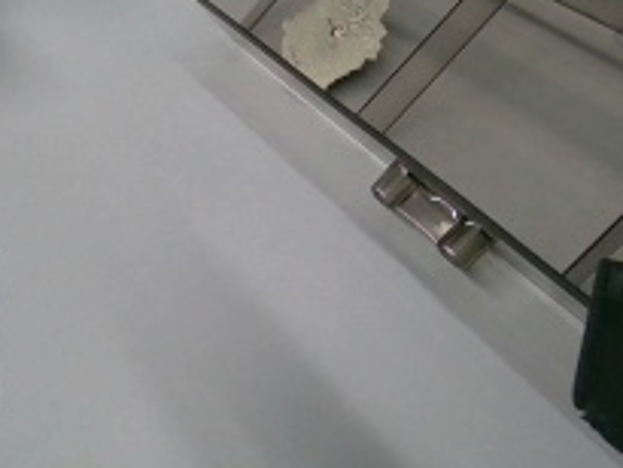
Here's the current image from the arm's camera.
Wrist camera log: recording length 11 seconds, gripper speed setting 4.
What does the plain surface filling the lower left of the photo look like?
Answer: Smooth and light grey
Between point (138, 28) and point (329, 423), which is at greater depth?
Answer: Point (138, 28)
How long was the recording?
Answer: 11 seconds
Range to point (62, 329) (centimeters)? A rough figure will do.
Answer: About 19 cm
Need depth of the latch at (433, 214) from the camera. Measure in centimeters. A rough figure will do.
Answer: About 19 cm
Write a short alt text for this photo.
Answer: A shiny metal fitting sits on the edge of a grey divided container beside a plain pale surface.
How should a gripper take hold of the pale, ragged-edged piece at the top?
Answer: Gently, as it may be fragile
